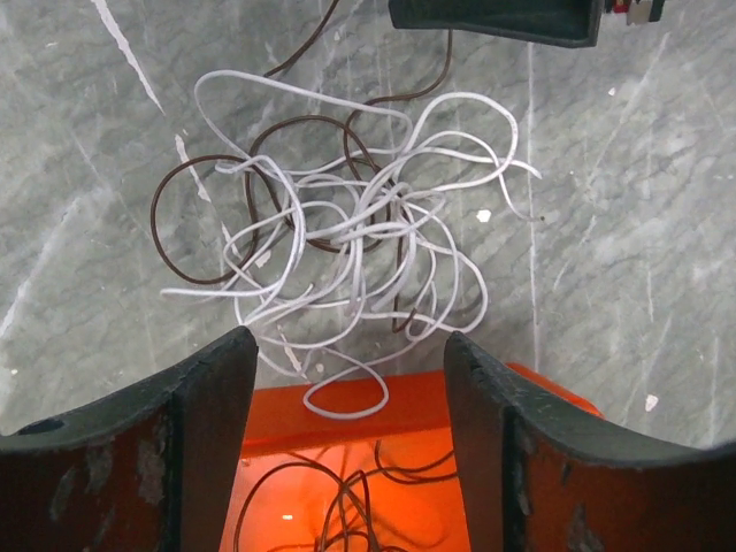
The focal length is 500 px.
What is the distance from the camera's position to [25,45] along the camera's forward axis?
0.195 meters

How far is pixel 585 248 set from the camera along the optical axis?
27.0 cm

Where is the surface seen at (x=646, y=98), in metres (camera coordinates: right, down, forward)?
(0.151, -0.096, 0.268)

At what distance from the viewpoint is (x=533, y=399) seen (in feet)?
0.299

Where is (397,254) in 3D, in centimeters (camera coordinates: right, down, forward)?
(1.4, -1.0, 24.4)

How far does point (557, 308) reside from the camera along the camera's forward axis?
10.65 inches

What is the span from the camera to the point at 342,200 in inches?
9.21

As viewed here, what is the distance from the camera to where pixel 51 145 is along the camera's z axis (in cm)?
20.1

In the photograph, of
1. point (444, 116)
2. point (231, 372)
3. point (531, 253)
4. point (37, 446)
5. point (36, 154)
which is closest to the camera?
point (37, 446)

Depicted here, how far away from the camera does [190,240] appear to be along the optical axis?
0.219 m

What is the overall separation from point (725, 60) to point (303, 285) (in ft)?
0.878

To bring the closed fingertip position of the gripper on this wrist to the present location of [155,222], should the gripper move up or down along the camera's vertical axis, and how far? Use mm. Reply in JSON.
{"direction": "up", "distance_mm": 42}

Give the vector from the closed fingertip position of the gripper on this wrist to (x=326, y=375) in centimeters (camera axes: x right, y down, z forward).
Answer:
(-1.5, 3.0, 9.4)

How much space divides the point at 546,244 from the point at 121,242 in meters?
0.208

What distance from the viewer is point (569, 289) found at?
0.890 ft

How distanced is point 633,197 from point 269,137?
0.199 meters

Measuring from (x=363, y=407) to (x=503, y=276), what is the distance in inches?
4.05

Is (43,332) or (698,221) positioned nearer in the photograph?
(43,332)

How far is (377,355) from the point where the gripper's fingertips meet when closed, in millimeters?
102

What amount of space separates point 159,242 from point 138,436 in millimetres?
158

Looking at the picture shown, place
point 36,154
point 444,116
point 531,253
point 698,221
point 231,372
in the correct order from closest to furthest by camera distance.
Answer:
point 231,372 → point 36,154 → point 444,116 → point 531,253 → point 698,221

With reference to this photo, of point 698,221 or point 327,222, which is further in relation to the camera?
point 698,221

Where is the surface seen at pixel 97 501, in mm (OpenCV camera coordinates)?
(-35, 29, 63)

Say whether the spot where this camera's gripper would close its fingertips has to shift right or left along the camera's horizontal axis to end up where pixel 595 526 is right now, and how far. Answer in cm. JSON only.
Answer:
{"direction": "right", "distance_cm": 3.2}

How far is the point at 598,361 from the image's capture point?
0.925ft

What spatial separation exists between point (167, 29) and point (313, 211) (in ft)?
0.317
